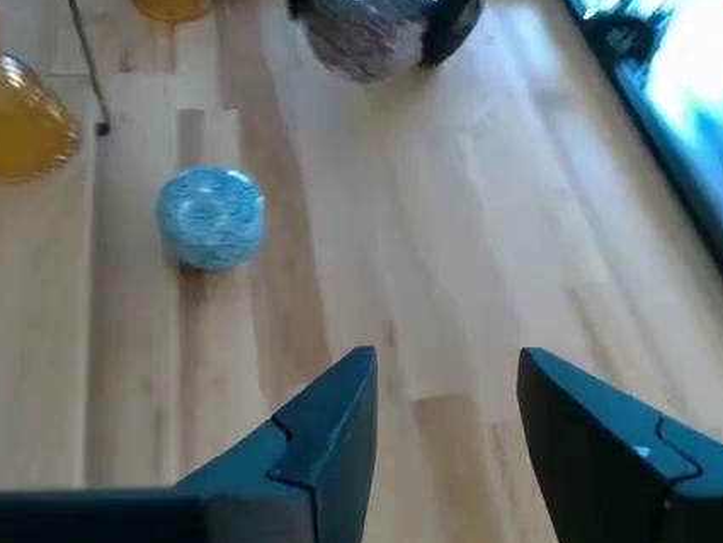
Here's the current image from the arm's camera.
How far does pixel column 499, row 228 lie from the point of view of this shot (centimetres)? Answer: 41.8 centimetres
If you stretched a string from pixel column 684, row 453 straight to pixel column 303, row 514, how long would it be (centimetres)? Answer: 4.4 centimetres
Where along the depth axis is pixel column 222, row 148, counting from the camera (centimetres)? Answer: 42.0 centimetres
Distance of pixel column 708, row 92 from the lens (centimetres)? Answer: 208.7 centimetres
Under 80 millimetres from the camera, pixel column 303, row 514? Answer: Yes
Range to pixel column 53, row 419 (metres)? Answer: 0.259 metres
